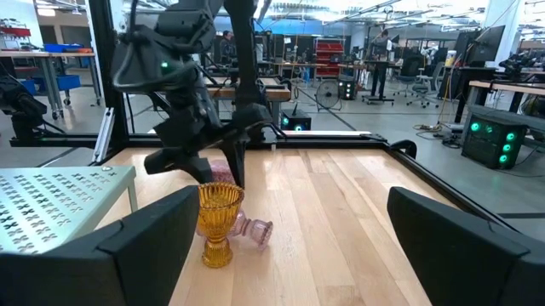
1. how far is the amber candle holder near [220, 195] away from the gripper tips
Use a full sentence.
The gap between the jaw tips and the amber candle holder near [220, 195] is about 22.9 cm.
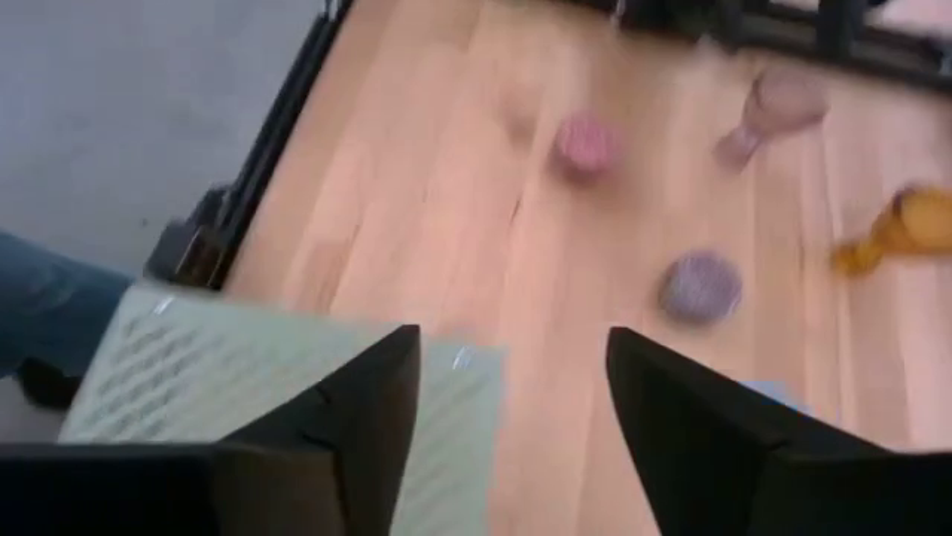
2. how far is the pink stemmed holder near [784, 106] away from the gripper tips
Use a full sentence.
The gap between the jaw tips and the pink stemmed holder near [784, 106] is about 44.9 cm.
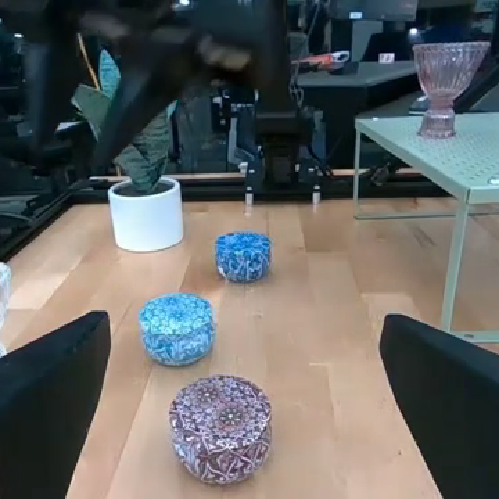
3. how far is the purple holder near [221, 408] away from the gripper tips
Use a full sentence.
The gap between the jaw tips and the purple holder near [221, 408] is about 18.2 cm.
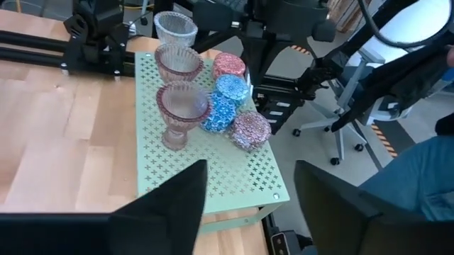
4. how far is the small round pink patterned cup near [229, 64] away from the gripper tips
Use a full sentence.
The gap between the jaw tips and the small round pink patterned cup near [229, 64] is about 36.5 cm.
